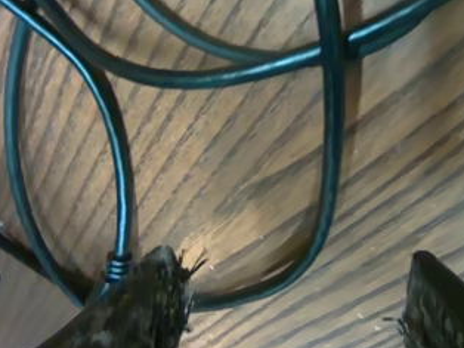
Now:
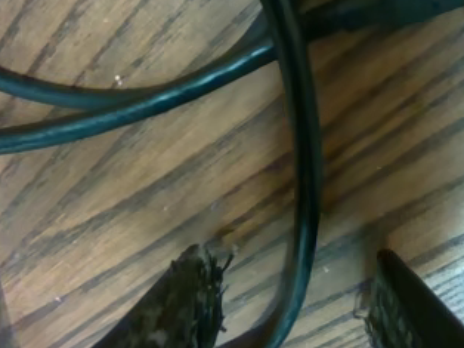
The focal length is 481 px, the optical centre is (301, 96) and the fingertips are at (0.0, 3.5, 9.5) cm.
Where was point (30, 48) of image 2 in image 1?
[249, 22]
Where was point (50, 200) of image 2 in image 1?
[259, 150]
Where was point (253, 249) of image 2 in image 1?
[433, 183]
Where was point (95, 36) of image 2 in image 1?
[301, 7]
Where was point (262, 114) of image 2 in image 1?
[441, 60]
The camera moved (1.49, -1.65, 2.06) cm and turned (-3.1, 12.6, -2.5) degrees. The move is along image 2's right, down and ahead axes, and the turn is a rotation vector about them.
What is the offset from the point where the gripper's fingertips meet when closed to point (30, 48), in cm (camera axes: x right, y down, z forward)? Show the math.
Same point in image 1: (249, 22)
Lens distortion: small
Corrected for the turn = (249, 22) rotated by (3.1, -12.6, 2.5) degrees = (141, -14)
Shift in x = 141 - 30 = 111 px
Pixels from centre = 141 - 301 = -160 px
Depth = (focal length * move right - pixels from centre * move ahead) / shift = (481 * 1.49 - (-160) * 2.06) / 111 = (716.69 - (-329.6)) / 111 = 1046.29 / 111 = 9.4 cm
Right of the camera = (x - centre x) * depth / focal length = (30 - 301) * 9.4 / 481 = -5.3 cm
Down from the camera = (y - centre y) * depth / focal length = (48 - 96) * 9.4 / 481 = -0.9 cm
Offset = (right, down, depth) - fingertips = (-5.3, -0.9, 9.4) - (0.0, 3.5, 9.5) = (-5.3, -4.4, -0.1) cm
Would the fingertips close on that exact spot? no
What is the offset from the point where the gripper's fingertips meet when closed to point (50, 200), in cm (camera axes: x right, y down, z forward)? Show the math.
Same point in image 1: (259, 150)
Lens distortion: small
Corrected for the turn = (259, 150) rotated by (3.1, -12.6, 2.5) degrees = (147, 121)
Shift in x = 147 - 50 = 97 px
Pixels from centre = 147 - 301 = -154 px
Depth = (focal length * move right - pixels from centre * move ahead) / shift = (481 * 1.49 - (-154) * 2.06) / 97 = (716.69 - (-317.24)) / 97 = 1033.93 / 97 = 10.7 cm
Right of the camera = (x - centre x) * depth / focal length = (50 - 301) * 10.7 / 481 = -5.6 cm
Down from the camera = (y - centre y) * depth / focal length = (200 - 96) * 10.7 / 481 = 2.3 cm
Offset = (right, down, depth) - fingertips = (-5.6, 2.3, 10.7) - (0.0, 3.5, 9.5) = (-5.6, -1.2, 1.2) cm
Would the fingertips close on that exact spot? no
